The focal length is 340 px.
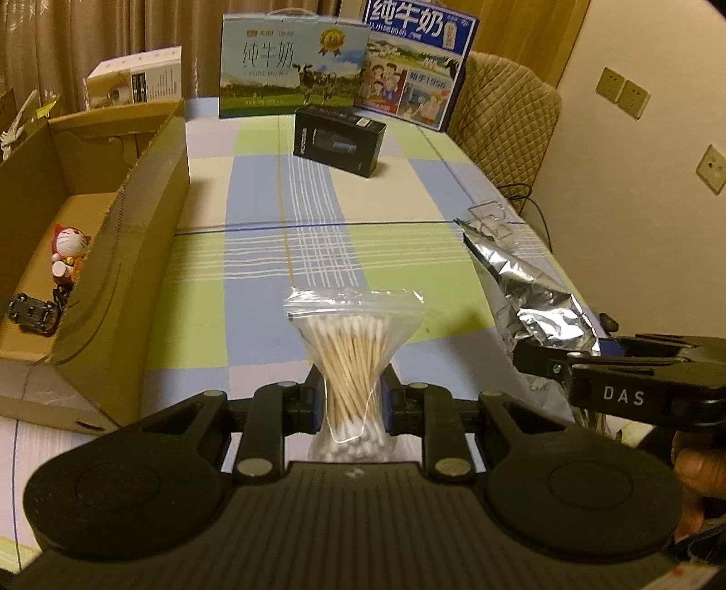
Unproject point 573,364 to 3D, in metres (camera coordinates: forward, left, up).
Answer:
(0.134, -0.105, -0.037)

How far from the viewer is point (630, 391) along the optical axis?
10.2 cm

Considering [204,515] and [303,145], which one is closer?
[204,515]

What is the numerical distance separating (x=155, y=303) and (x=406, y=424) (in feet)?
0.90

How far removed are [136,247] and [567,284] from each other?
20.24 inches

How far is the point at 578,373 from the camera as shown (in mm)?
126

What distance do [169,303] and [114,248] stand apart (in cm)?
11.3

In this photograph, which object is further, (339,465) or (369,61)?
(369,61)

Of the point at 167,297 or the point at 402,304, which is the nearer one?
the point at 402,304

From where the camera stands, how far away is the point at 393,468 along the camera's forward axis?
2.38 inches

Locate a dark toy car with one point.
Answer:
(32, 313)

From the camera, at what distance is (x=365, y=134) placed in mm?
435

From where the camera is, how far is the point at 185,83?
1159mm

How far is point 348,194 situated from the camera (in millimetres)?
448

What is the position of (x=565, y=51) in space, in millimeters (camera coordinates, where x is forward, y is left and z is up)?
(667, -625, 696)

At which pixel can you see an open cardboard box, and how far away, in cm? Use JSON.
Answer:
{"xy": [105, 254], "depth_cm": 16.9}

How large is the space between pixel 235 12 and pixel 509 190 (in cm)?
130.9

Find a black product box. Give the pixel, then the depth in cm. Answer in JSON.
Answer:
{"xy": [338, 145], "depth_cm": 45.7}

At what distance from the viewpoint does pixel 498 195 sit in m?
0.54

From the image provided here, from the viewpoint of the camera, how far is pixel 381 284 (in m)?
0.35
